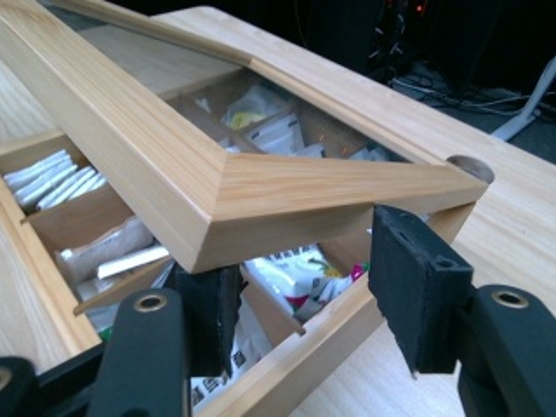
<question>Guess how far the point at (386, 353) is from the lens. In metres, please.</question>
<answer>~0.242 m</answer>
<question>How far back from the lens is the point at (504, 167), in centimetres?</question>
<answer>~39.9 cm</answer>
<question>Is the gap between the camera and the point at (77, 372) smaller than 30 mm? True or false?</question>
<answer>false</answer>
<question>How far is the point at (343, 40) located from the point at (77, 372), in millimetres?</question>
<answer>~1759 mm</answer>
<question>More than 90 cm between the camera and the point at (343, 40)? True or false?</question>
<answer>true</answer>
